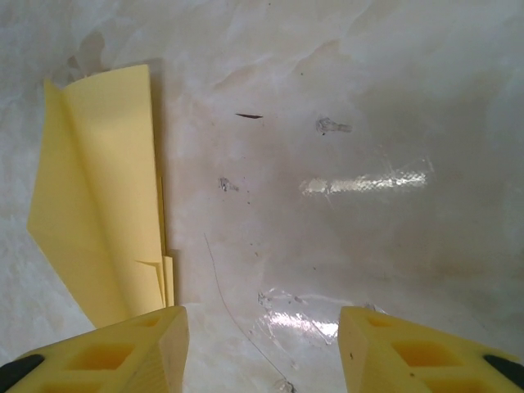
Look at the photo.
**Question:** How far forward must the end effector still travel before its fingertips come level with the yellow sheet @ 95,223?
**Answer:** Along the tool axis, the yellow sheet sits beyond the tool tip by 0.085 m.

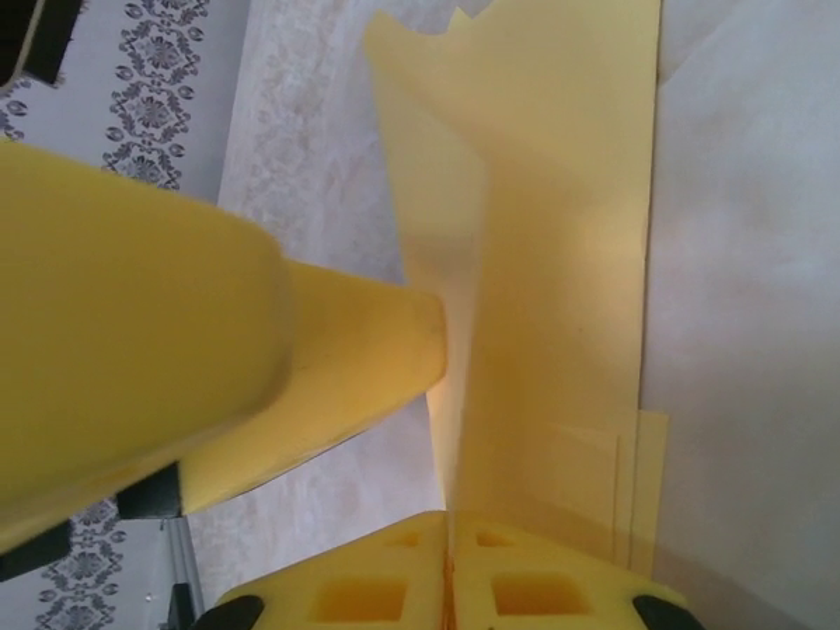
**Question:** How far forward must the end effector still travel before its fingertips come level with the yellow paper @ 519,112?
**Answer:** Along the tool axis, the yellow paper @ 519,112 sits beyond the tool tip by 0.055 m.

